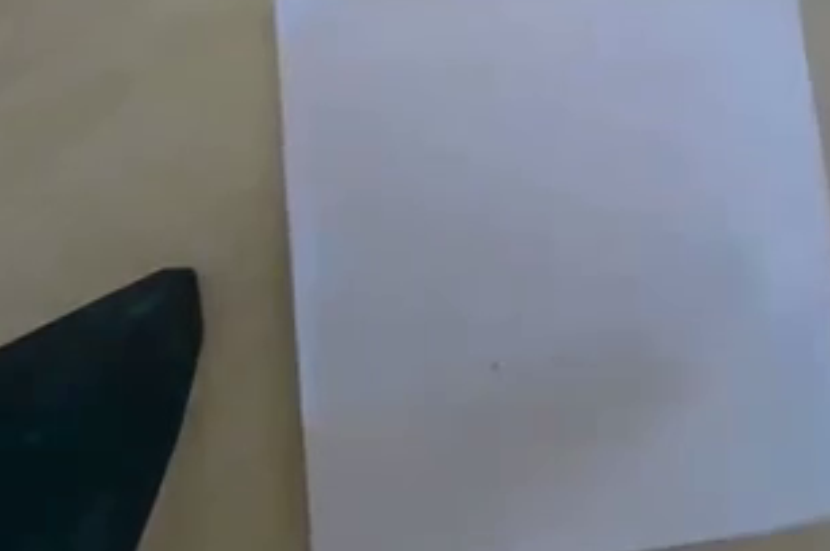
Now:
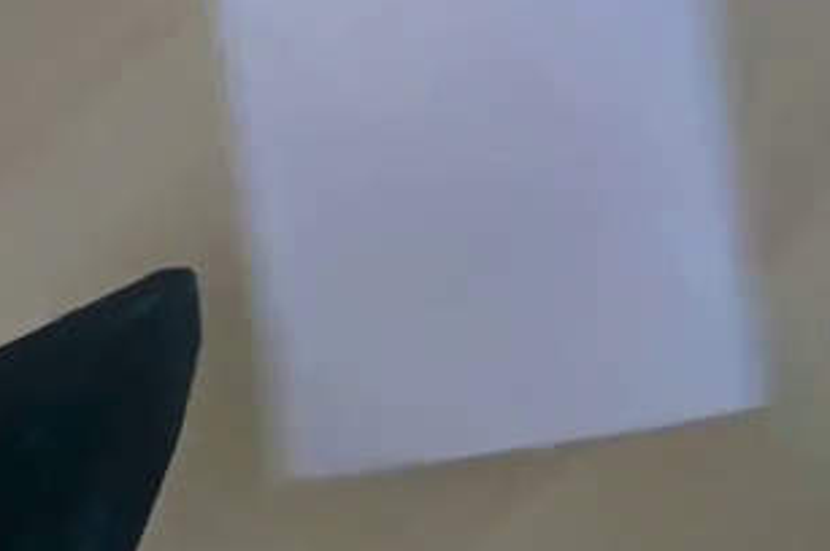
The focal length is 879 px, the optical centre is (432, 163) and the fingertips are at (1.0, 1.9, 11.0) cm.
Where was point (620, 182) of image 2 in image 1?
[713, 236]
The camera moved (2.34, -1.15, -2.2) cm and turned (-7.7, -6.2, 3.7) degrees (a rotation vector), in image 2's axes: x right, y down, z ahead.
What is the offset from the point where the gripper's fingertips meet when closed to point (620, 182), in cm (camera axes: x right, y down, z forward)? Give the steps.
Match in image 1: (713, 236)
Lens distortion: small
With the camera's turn undone = (713, 236) rotated by (7.7, 6.2, -3.7) degrees = (822, 96)
Disparity in x = 822 - 620 = 202 px
Pixels from centre = 822 - 432 = 390 px
Depth = (focal length · move right - pixels from centre · move ahead) / disparity = (879 · 2.34 - 390 · (-2.2)) / 202 = (2056.86 - (-858)) / 202 = 2914.86 / 202 = 14.4 cm
Right of the camera = (x - centre x) · depth / focal length = (620 - 432) · 14.4 / 879 = 3.1 cm
Down from the camera = (y - centre y) · depth / focal length = (182 - 163) · 14.4 / 879 = 0.3 cm
From the fingertips = (right, down, depth) - fingertips = (3.1, 0.3, 14.4) - (1.0, 1.9, 11.0) = (2.1, -1.6, 3.4) cm
Would closing now pinch that exact spot? no
